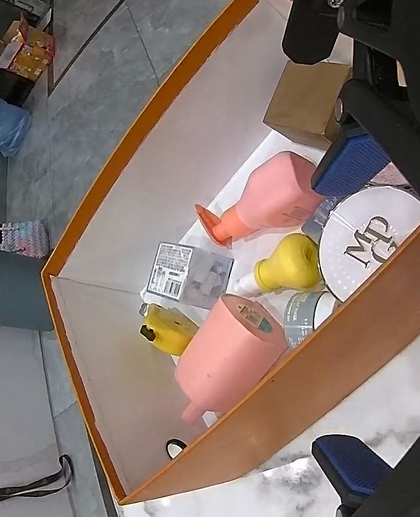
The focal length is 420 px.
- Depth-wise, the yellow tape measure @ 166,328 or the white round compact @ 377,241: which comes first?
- the white round compact
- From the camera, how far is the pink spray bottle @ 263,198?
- 295 mm
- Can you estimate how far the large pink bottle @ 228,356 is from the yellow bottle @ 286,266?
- 71 mm
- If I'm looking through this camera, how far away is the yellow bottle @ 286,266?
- 281 mm
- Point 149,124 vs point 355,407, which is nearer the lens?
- point 355,407
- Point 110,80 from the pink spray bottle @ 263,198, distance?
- 1441 mm
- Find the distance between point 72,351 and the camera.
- 297 mm
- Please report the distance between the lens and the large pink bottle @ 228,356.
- 270 mm
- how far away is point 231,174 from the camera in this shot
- 372 mm
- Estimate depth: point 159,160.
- 328 mm
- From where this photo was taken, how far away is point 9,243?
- 1398 mm
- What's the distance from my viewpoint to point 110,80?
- 1509 mm
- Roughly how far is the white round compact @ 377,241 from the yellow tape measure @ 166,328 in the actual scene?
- 173 mm
